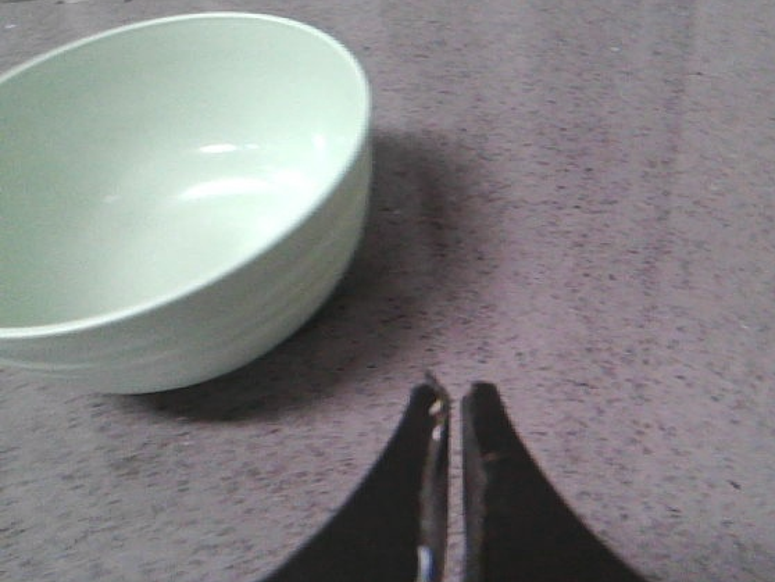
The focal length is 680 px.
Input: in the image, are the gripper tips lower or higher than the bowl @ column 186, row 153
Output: lower
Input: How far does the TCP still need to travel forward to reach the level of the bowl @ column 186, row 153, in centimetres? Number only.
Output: 26
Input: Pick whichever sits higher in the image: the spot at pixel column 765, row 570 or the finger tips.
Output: the finger tips
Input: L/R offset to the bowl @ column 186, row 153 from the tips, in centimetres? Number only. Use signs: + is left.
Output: 14
